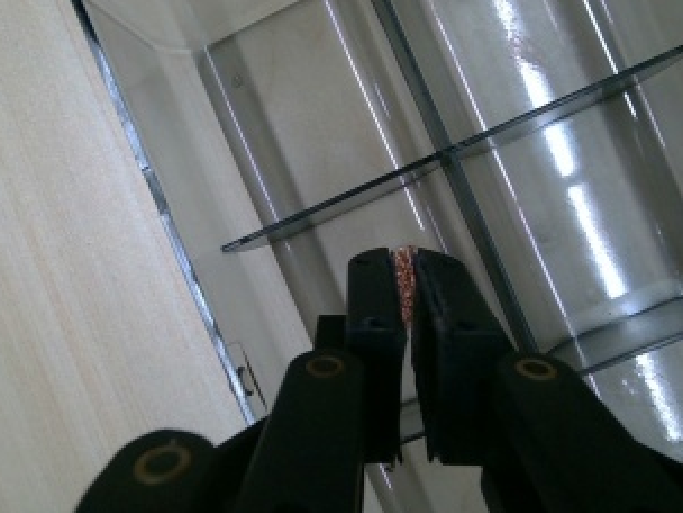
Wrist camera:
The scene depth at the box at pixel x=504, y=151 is 5.3 inches.
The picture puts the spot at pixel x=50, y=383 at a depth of 6.2 inches.
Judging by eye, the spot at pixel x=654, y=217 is 5.1 inches from the camera.
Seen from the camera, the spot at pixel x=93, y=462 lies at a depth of 6.2 inches.
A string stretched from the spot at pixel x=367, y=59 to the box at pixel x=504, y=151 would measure 1.8 inches.
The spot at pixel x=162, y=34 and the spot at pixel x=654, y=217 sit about 5.9 inches from each other.
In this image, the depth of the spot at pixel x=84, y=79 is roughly 6.0 inches.
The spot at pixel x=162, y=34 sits 5.7 inches from the camera.
